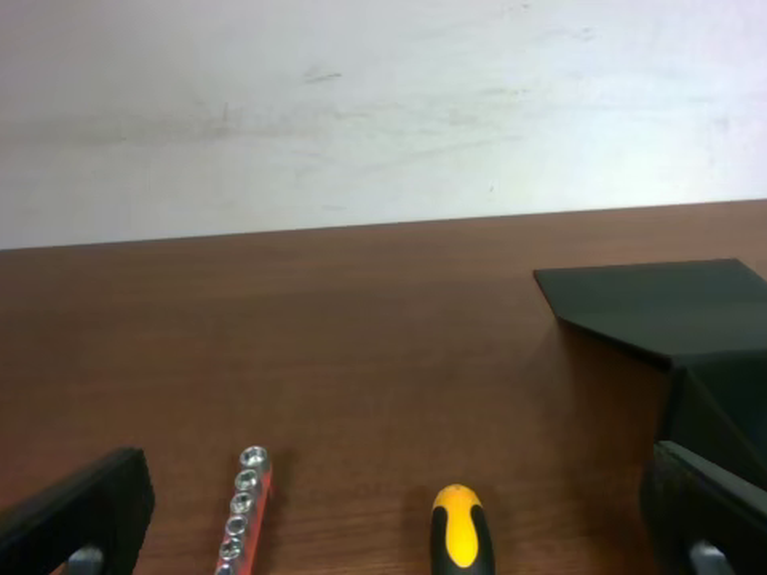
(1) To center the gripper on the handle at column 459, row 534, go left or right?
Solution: My answer: right.
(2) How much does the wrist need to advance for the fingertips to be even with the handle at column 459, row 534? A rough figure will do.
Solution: 9 cm forward.
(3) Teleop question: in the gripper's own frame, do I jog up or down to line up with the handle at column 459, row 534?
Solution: It's down.
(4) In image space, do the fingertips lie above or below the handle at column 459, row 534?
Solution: In the image, the fingertips are above the handle at column 459, row 534.
